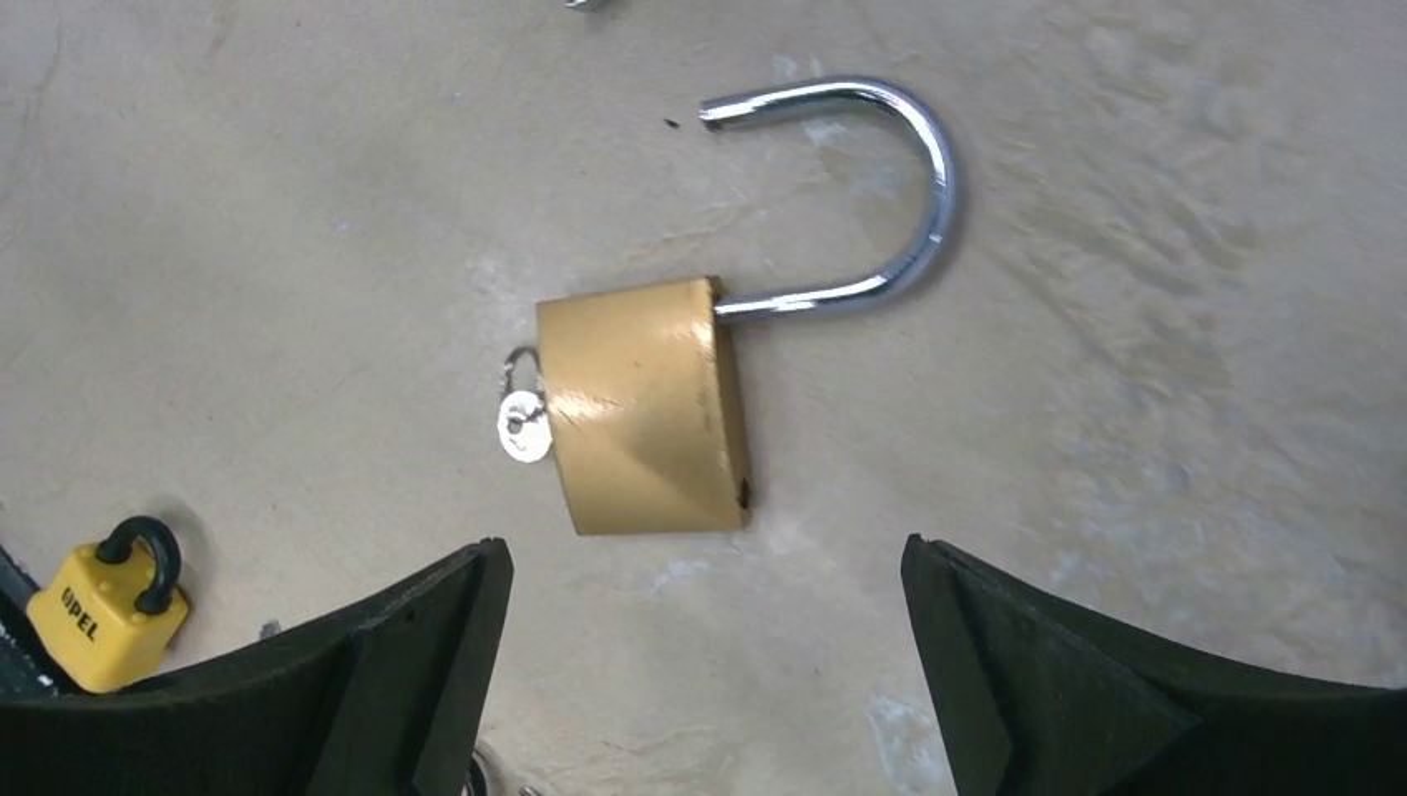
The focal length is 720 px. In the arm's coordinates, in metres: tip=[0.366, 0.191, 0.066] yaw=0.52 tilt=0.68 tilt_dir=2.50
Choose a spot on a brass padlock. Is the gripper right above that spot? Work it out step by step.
Brass padlock: pixel (632, 407)
Spot straight below the gripper: (769, 511)
Error right in the picture ~ -0.032 m
Error up in the picture ~ 0.031 m
Picture right, in the arm's axes = (cos(yaw), sin(yaw)) = (cos(0.52), sin(0.52)) = (0.868, 0.497)
Picture up, in the arm's axes = (-sin(yaw), cos(yaw)) = (-0.497, 0.868)
Move = error right * picture right + error up * picture up = -0.032 * (0.868, 0.497) + 0.031 * (-0.497, 0.868) = (-0.043, 0.011) m
Goal = tip + move = (0.366, 0.191) + (-0.043, 0.011) = (0.323, 0.202) m
Length of the move = sqrt((-0.043)**2 + 0.011**2) = 0.044 m
Lined up (within 0.02 m)? 0.044 >= 0.02, so no
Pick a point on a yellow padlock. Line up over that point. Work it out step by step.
Yellow padlock: pixel (110, 612)
Spot straight below the gripper: (769, 511)
Error right in the picture ~ -0.244 m
Error up in the picture ~ -0.053 m
Picture right, in the arm's axes = (cos(yaw), sin(yaw)) = (cos(0.52), sin(0.52)) = (0.868, 0.497)
Picture up, in the arm's axes = (-sin(yaw), cos(yaw)) = (-0.497, 0.868)
Move = error right * picture right + error up * picture up = -0.244 * (0.868, 0.497) + (-0.053) * (-0.497, 0.868) = (-0.185, -0.167) m
Goal = tip + move = (0.366, 0.191) + (-0.185, -0.167) = (0.181, 0.024) m
Length of the move = sqrt((-0.185)**2 + (-0.167)**2) = 0.249 m
Lined up before the move (within 0.02 m)? 0.249 >= 0.02, so no
